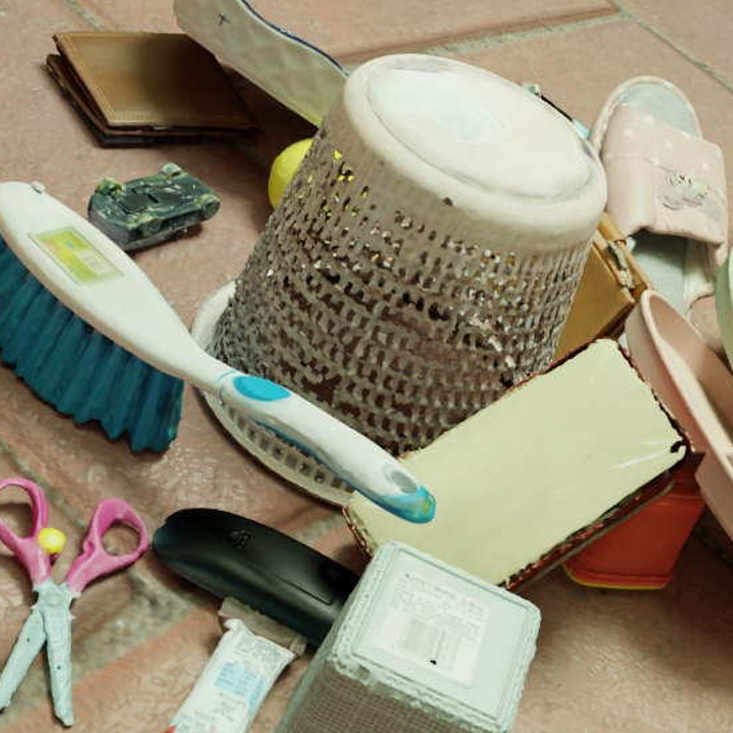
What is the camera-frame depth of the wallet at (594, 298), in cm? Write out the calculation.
Opposite edges: (606, 213), (554, 365)
Actual size across the view ~ 10.9 cm
Size in pixels = sqrt((606 - 554)**2 + (365 - 213)**2) = 161 px
Focal length ~ 1230 px
Depth = focal length * actual size / size in pixels = 1230 * 10.9 / 161 = 83.3 cm
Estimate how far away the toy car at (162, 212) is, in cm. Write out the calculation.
Opposite edges: (92, 223), (210, 188)
Actual size across the view ~ 7.7 cm
Size in pixels = sqrt((210 - 92)**2 + (223 - 188)**2) = 123 px
Depth = focal length * actual size / size in pixels = 1230 * 7.7 / 123 = 77.0 cm
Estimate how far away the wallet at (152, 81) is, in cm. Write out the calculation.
Opposite edges: (54, 35), (257, 132)
Actual size across the view ~ 15.9 cm
Size in pixels = sqrt((257 - 54)**2 + (132 - 35)**2) = 225 px
Depth = focal length * actual size / size in pixels = 1230 * 15.9 / 225 = 86.9 cm
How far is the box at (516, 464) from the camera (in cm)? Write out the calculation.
Opposite edges: (370, 555), (645, 382)
Actual size across the view ~ 16.5 cm
Size in pixels = sqrt((645 - 370)**2 + (555 - 382)**2) = 325 px
Depth = focal length * actual size / size in pixels = 1230 * 16.5 / 325 = 62.4 cm
